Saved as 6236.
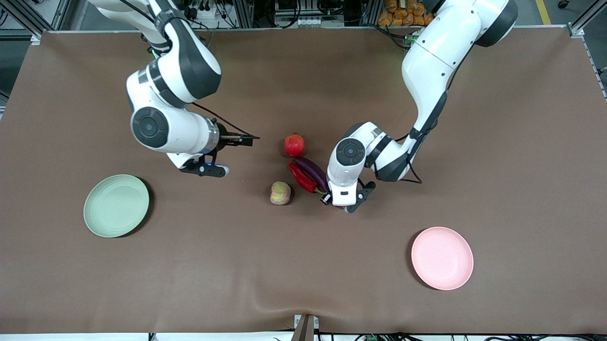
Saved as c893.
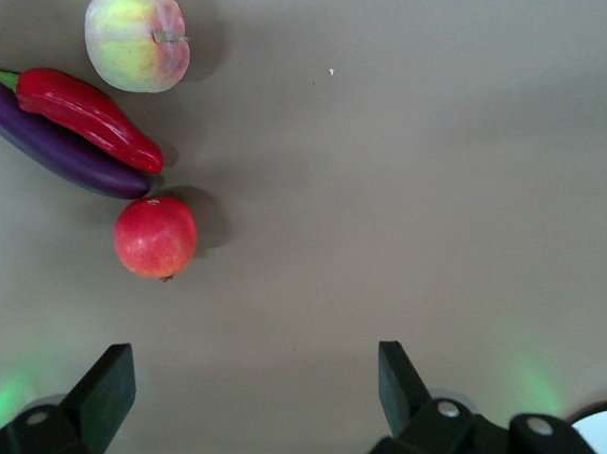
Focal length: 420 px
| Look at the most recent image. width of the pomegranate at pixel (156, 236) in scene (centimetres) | 8 |
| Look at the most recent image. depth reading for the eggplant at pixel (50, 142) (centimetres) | 35 |
